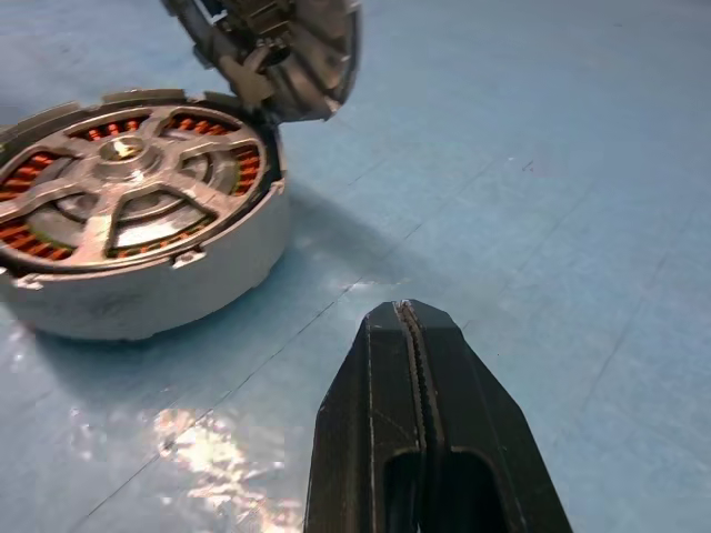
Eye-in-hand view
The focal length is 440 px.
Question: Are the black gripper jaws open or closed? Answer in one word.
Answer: Closed

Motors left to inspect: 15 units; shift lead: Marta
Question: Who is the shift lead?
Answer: Marta

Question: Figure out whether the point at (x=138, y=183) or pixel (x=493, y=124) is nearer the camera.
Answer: That would be the point at (x=138, y=183).

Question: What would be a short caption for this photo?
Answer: Motor part with copper windings on a blue surface

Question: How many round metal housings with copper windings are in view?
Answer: There is one round metal housing with copper windings.

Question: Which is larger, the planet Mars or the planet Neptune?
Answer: Neptune is larger than Mars.

